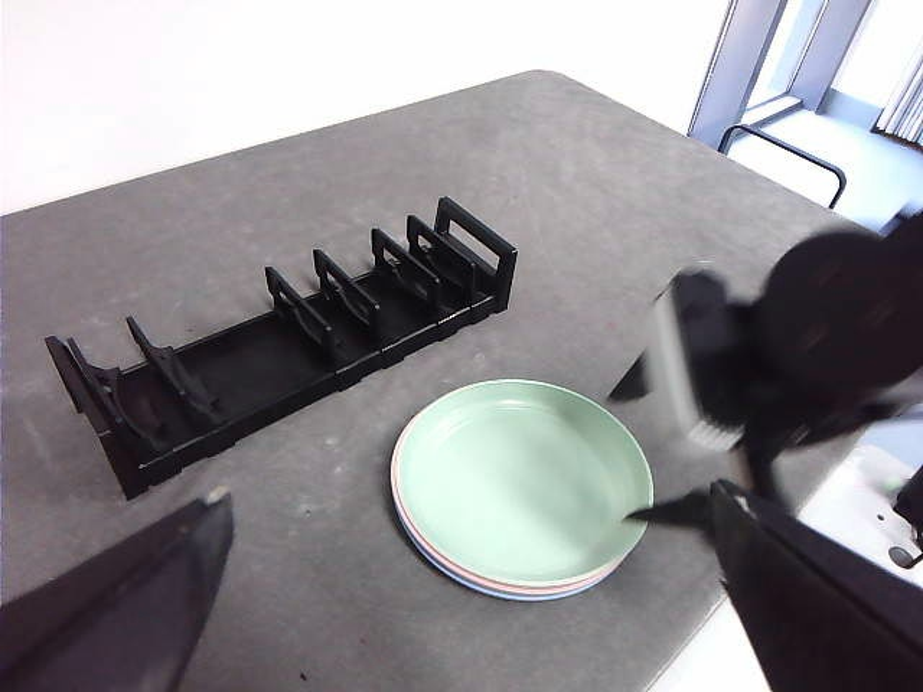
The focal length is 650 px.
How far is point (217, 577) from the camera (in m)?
0.116
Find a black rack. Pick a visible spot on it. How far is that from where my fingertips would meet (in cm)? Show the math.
Where the fingertips would meet: at (477, 503), depth ≈ 12.3 cm
Black rack: at (289, 340), depth ≈ 63.5 cm
Forward = object depth - fingertip depth = 63.5 - 12.3 = 51.2 cm
Right of the fingertips ≈ -17.9 cm
Down from the fingertips ≈ -3.5 cm
Total distance = sqrt(forward^2 + right^2 + down^2) = sqrt(51.2^2 + (-17.9)^2 + (-3.5)^2) = 54.4 cm
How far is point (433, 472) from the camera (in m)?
0.541
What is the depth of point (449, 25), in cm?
102.5
